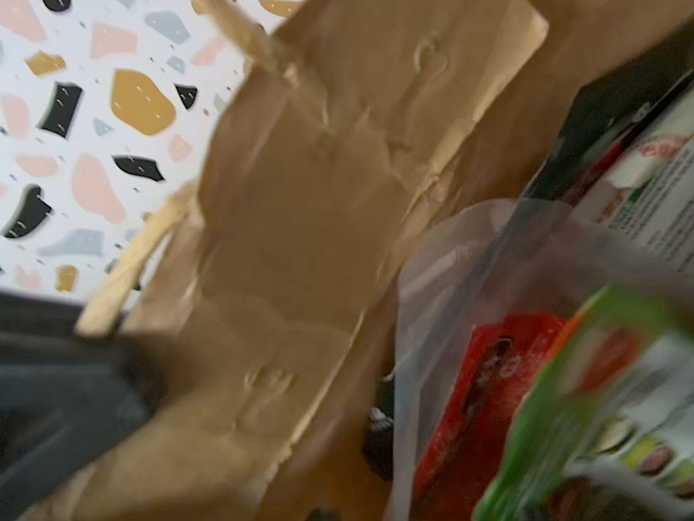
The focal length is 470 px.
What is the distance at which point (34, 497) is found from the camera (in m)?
0.10

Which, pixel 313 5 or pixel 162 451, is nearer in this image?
pixel 313 5

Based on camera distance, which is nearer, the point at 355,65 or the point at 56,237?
the point at 355,65

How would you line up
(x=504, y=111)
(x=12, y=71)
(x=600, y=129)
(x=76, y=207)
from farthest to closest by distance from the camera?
(x=76, y=207)
(x=12, y=71)
(x=600, y=129)
(x=504, y=111)

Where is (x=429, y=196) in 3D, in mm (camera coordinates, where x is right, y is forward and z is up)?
(20, 110, 14)

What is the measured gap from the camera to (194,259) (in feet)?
0.30

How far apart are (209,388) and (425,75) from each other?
0.250ft

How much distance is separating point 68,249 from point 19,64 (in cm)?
17.4

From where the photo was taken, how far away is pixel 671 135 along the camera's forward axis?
0.450ft

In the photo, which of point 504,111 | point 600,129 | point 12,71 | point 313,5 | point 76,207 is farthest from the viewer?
point 76,207

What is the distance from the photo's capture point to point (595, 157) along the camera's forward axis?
0.13m

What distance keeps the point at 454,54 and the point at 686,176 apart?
0.351 feet

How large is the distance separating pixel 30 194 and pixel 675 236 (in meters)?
0.59

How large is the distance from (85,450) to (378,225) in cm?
6.9

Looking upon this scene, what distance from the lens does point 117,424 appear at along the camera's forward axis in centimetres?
9.3

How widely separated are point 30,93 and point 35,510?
1.672 feet

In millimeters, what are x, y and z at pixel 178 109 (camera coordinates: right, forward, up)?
(-177, 554, 153)

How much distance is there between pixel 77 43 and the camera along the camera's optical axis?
50.9 centimetres

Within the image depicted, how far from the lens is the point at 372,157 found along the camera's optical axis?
0.333 ft

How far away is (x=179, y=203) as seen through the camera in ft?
0.29

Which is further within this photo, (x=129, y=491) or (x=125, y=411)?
(x=129, y=491)

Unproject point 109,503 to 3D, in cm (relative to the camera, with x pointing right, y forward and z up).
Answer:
(-5.1, 11.3, -5.0)

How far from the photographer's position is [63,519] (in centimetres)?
11.0
